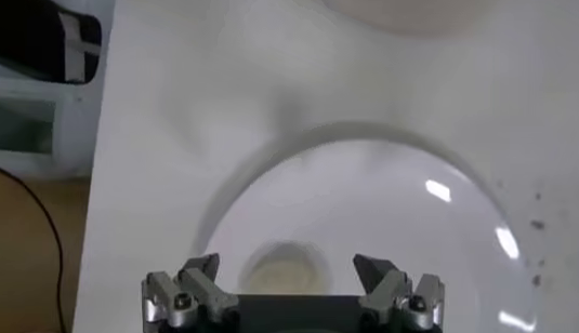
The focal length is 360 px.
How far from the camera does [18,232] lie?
0.994 meters

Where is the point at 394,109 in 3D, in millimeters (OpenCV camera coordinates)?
(105, -57, 368)

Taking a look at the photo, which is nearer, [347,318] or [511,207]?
[347,318]

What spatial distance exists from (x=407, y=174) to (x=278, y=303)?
8.87 inches

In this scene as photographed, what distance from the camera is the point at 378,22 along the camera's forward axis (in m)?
0.379

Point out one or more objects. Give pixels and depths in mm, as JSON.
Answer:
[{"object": "white table", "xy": [192, 76], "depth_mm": 341}, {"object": "white plate", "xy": [397, 215], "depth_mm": 347}, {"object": "pale baozi", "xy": [283, 271], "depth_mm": 323}]

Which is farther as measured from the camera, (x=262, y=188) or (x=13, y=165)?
(x=13, y=165)

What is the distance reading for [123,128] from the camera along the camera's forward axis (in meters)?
0.325

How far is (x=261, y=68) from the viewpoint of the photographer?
35.3cm

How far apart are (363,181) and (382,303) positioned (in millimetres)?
194

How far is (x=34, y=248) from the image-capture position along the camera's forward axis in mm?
998

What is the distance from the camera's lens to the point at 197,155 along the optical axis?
13.06 inches

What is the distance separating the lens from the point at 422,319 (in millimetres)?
144

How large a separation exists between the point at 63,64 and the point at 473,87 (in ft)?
2.707

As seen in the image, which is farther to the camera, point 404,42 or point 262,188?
point 404,42

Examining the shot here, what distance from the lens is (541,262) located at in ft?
1.221

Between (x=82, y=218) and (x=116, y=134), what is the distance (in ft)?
2.764

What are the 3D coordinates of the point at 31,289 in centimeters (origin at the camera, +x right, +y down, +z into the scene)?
(-75.5, 35.9, 99.2)
